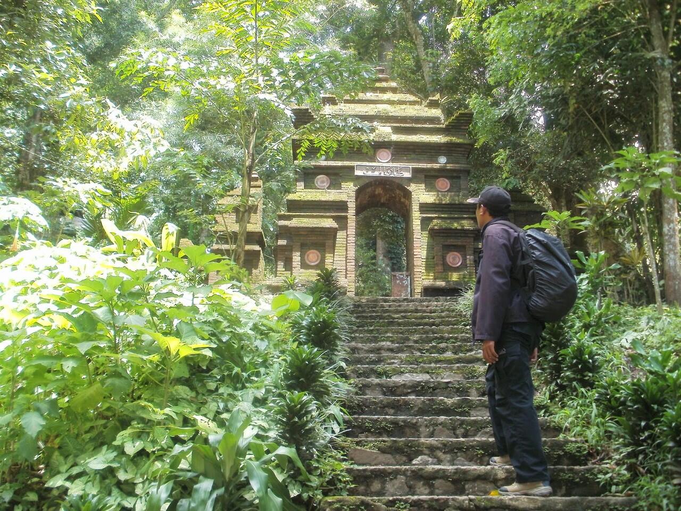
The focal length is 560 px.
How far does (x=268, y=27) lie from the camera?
23.7 feet

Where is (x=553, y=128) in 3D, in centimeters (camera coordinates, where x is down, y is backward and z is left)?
(-239, -1052, -399)

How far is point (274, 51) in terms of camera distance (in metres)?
7.49

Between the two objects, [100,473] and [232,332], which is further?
[232,332]

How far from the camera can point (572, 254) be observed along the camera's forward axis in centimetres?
1077

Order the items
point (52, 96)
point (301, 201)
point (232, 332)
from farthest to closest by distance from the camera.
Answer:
point (301, 201) → point (52, 96) → point (232, 332)

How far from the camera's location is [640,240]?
9422mm

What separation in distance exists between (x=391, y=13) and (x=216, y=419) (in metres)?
19.1

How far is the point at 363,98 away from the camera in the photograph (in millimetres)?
12141

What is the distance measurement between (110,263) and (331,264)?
23.2ft

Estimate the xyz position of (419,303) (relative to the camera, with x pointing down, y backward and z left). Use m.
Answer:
(0.73, -8.60, -1.21)

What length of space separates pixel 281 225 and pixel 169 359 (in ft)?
25.4

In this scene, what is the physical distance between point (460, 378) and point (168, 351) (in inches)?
115

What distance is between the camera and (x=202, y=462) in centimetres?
283

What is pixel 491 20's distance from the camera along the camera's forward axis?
8.78m

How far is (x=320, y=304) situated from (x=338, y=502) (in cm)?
277

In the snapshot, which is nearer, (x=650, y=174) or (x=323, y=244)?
(x=650, y=174)

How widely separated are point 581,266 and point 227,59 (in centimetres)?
568

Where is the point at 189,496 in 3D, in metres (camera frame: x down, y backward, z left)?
(1.23, -2.86, 0.77)

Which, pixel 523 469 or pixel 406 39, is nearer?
pixel 523 469

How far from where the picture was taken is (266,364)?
442 cm

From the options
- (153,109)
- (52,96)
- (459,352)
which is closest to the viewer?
(459,352)

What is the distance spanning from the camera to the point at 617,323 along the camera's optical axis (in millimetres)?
5469
